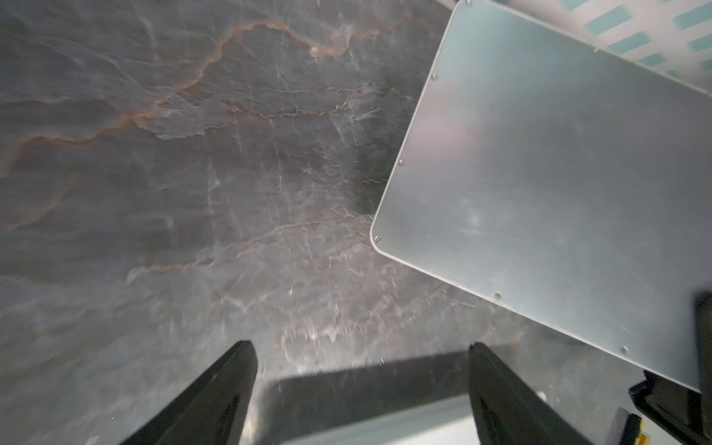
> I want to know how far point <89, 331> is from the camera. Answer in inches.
about 4.3 inches
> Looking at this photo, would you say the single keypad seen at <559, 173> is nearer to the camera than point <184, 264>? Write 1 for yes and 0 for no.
0
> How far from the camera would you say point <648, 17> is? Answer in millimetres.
about 254 millimetres
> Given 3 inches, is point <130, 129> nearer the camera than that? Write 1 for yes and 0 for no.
0
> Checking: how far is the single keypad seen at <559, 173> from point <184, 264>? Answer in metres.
about 0.216 metres
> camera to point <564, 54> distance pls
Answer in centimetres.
about 14.7 centimetres
